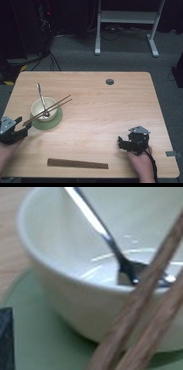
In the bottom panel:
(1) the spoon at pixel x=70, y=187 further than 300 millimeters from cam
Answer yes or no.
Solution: no
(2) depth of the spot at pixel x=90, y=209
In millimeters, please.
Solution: 217
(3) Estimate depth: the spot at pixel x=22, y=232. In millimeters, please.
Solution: 175
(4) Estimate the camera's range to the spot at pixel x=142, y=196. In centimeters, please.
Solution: 24.0
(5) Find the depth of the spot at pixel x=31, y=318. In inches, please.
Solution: 8.8
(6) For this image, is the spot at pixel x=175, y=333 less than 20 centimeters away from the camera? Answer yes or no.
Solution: yes
